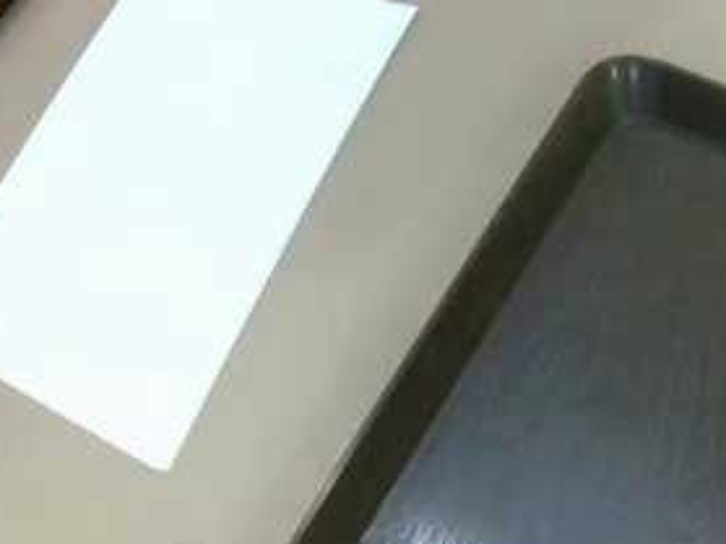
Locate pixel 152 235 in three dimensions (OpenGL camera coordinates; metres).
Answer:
(-0.120, 0.021, -0.526)

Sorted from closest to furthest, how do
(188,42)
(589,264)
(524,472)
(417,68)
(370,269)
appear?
(524,472), (589,264), (370,269), (417,68), (188,42)

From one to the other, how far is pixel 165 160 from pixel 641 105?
27.3cm

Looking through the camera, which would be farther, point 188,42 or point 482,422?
point 188,42

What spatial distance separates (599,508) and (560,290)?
106mm

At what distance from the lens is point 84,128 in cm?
57.7

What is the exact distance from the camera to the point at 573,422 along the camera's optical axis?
409 mm

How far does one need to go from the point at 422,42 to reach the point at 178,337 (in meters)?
0.214

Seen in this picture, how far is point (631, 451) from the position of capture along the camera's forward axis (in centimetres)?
39.6

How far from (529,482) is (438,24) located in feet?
0.882

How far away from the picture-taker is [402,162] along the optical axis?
0.496m

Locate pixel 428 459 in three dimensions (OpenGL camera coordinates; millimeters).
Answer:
(29, -86, -422)

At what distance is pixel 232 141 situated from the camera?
0.535 m

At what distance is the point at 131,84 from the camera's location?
57.8 cm

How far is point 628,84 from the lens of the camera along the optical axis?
45.0 centimetres

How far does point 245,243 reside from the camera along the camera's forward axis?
1.656 feet

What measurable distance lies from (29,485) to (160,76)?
259 millimetres

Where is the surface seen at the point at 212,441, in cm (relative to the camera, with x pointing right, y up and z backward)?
(-7.7, -8.4, -46.4)

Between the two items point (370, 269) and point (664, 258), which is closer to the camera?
point (664, 258)

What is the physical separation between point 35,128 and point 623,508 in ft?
1.427

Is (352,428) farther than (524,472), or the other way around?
(352,428)

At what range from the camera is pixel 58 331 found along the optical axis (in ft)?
1.705

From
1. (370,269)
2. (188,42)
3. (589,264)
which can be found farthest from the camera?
(188,42)
